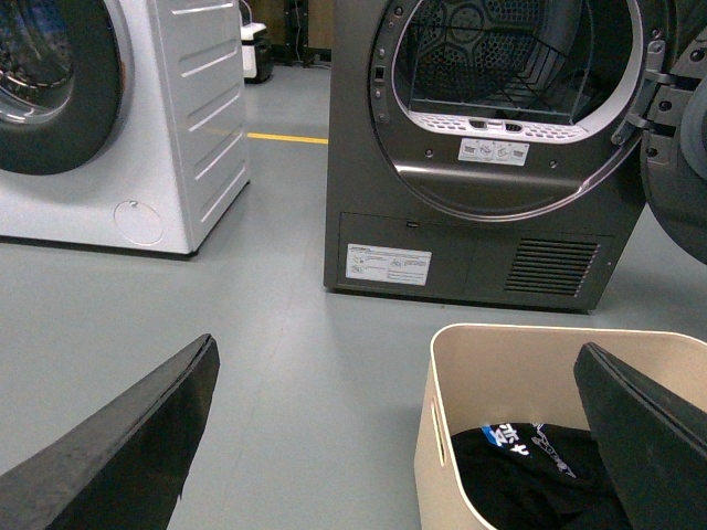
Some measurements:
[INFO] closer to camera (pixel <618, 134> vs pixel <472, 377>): Pixel <472, 377>.
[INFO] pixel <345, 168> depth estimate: 841 mm.
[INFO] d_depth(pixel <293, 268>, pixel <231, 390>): 354 mm.
